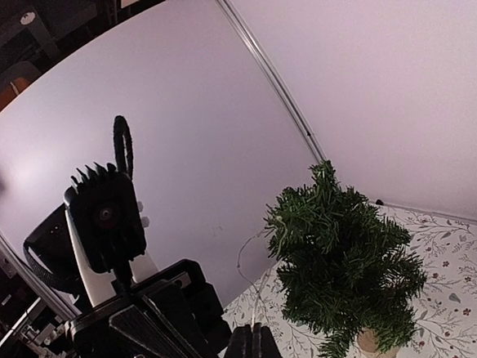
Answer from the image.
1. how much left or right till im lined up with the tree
Right: 0.117 m.
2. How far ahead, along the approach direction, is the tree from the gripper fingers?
Approx. 0.169 m.
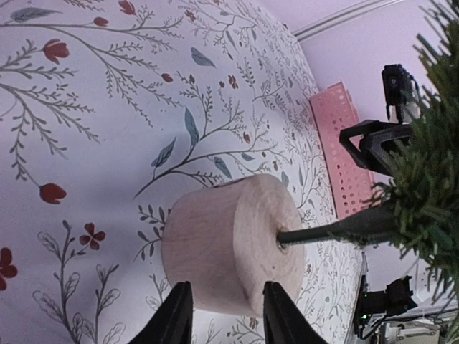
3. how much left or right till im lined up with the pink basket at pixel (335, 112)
Right: 0.214 m.
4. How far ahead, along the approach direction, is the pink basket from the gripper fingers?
Approx. 0.393 m.
